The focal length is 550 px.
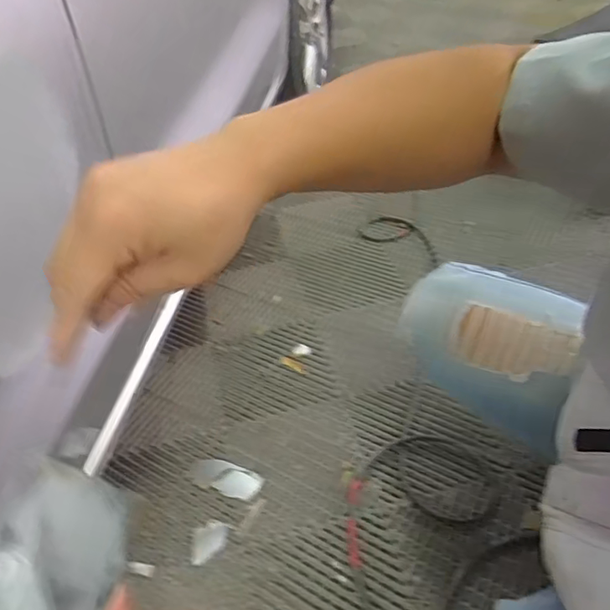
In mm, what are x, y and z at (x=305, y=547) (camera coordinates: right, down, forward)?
(1, 336, 757)

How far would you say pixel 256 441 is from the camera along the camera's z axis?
2.904 ft

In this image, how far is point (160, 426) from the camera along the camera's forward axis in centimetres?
93.5

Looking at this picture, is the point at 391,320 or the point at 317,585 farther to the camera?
the point at 391,320

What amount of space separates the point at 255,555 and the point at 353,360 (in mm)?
367

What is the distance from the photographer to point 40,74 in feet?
1.317

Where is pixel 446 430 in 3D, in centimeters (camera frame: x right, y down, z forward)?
(21.8, 19.4, 84.7)

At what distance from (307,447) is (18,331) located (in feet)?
1.808

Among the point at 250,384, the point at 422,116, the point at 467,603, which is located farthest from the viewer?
the point at 250,384

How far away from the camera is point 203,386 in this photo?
0.988 metres

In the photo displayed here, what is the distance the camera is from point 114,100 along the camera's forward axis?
1.667 metres

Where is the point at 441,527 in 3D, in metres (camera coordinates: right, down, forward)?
(0.186, 0.305, 0.750)

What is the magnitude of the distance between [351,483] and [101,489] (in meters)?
0.605

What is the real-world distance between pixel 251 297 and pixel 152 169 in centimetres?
88.1

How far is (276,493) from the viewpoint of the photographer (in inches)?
32.18

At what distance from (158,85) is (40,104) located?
1.374 meters

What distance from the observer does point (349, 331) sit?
3.401 ft

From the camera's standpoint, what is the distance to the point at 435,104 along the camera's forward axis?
12.80 inches

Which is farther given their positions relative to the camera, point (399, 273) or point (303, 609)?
point (399, 273)

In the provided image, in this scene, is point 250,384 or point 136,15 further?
point 136,15

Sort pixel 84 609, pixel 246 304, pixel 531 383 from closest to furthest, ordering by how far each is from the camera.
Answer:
pixel 84 609, pixel 531 383, pixel 246 304

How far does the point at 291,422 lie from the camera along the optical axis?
2.960 feet

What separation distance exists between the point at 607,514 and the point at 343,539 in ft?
1.564
